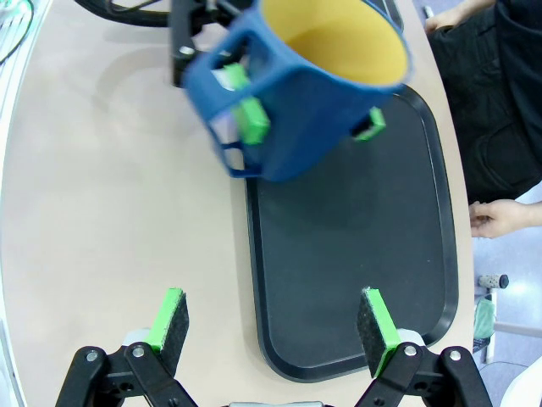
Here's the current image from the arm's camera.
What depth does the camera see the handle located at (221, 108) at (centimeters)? Roughly 10.9 centimeters from the viewpoint.
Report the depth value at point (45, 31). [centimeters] The camera is 27.2 centimeters from point (45, 31).
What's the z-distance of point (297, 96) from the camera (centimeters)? Estimated at 12.0 centimeters.
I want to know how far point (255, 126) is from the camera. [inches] About 5.5 inches from the camera.
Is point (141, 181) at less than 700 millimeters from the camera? yes
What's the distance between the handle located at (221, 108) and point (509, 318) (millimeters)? Best guess: 2191 millimeters.
